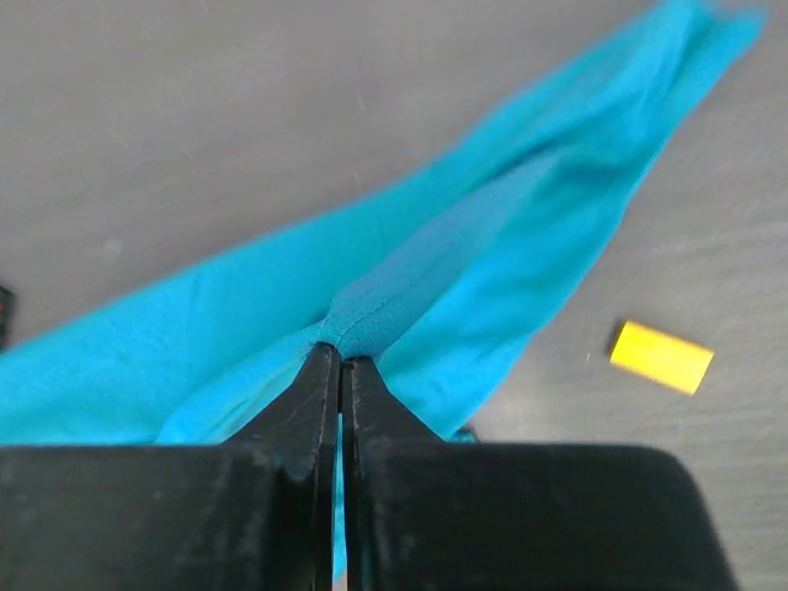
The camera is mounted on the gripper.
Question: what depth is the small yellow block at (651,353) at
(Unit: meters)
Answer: 0.319 m.

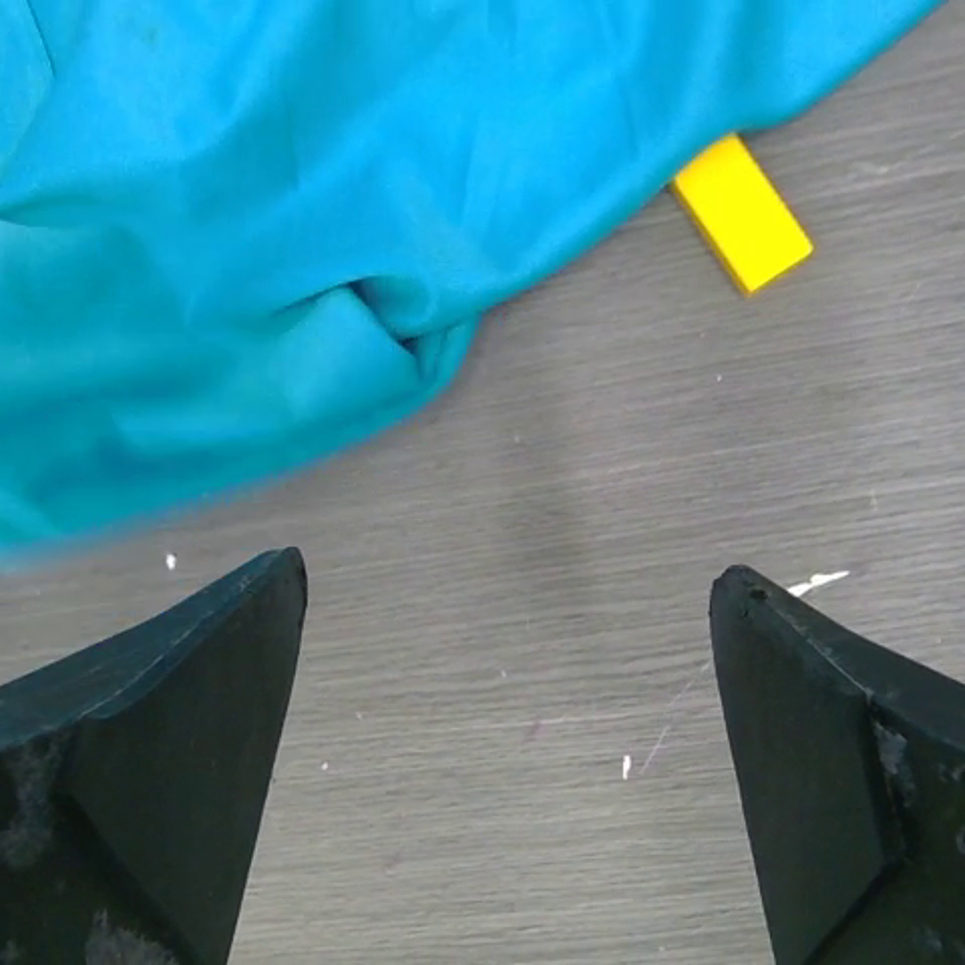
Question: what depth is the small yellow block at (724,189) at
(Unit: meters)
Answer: 0.291 m.

